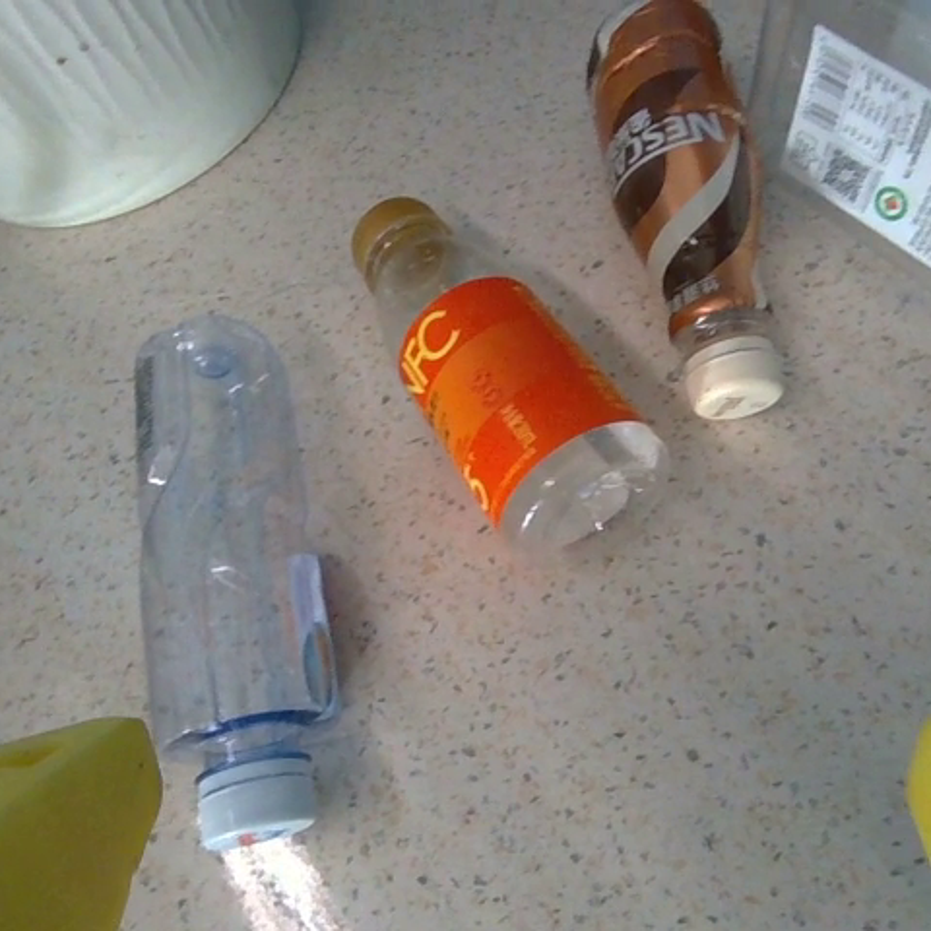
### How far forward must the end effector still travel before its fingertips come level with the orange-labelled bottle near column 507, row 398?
14.5 cm

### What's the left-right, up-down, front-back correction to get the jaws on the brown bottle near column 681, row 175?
right 5.4 cm / up 4.9 cm / forward 21.4 cm

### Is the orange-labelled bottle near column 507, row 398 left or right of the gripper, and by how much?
left 0.6 cm

